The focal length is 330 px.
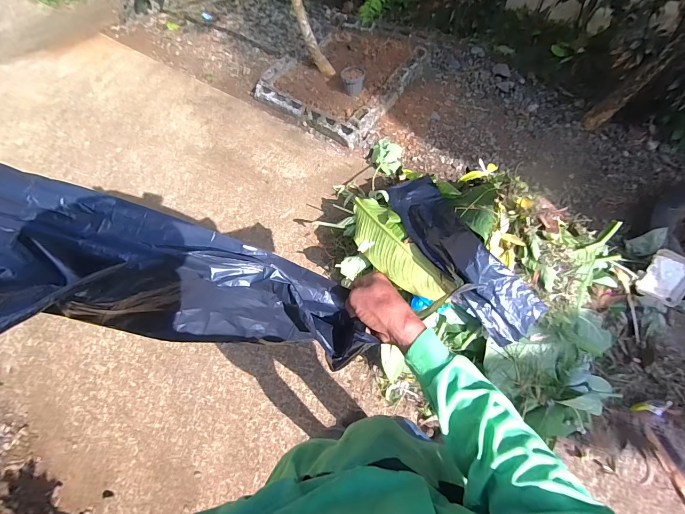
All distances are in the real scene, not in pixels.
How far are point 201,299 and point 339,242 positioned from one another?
112.0 centimetres

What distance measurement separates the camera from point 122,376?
4.810 ft

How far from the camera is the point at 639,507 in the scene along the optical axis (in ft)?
3.741

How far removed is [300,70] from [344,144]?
744 millimetres

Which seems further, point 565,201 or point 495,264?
point 565,201

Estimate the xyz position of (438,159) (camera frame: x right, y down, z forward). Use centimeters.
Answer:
(53.1, -54.3, 183.7)

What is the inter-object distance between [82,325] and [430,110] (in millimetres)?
2215

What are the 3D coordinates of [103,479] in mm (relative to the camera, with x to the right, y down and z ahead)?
(-931, 867, 1289)

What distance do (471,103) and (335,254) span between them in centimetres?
140.3

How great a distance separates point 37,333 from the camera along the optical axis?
1576 millimetres

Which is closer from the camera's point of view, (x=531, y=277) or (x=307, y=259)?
(x=531, y=277)

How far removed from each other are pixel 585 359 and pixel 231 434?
53.13 inches

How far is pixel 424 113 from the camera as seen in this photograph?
6.599 feet

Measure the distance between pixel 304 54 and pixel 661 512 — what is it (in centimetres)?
288.7

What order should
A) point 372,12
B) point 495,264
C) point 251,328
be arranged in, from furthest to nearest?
point 372,12 > point 495,264 > point 251,328

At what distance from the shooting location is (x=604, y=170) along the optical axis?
176.5 centimetres

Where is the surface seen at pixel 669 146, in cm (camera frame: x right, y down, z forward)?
(179.6, -60.5, 182.0)

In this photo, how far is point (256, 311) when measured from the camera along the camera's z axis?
0.499 metres

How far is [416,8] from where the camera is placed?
2.264 meters

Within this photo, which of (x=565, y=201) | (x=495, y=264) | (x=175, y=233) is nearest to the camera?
(x=175, y=233)

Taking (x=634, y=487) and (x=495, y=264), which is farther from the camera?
(x=634, y=487)

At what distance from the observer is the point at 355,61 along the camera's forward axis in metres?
2.202

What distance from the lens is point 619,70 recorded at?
169.0 centimetres
